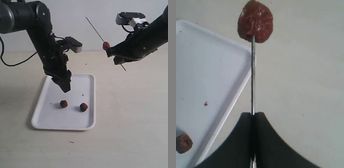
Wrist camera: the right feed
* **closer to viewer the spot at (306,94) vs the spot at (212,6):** spot at (306,94)
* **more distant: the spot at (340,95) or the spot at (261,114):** spot at (340,95)
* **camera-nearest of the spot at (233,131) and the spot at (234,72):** spot at (233,131)
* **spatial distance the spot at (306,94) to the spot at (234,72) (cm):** 11.4
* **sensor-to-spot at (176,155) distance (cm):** 26.0
